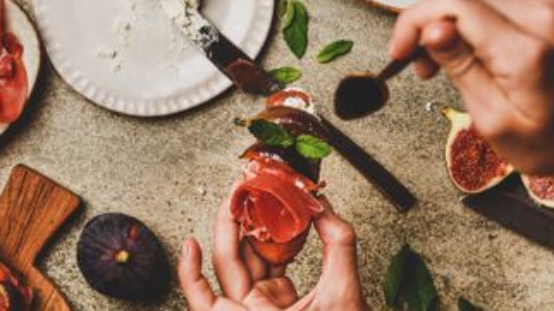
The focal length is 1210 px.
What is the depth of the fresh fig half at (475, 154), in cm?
78.9
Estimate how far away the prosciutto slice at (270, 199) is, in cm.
70.4
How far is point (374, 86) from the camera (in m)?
0.80
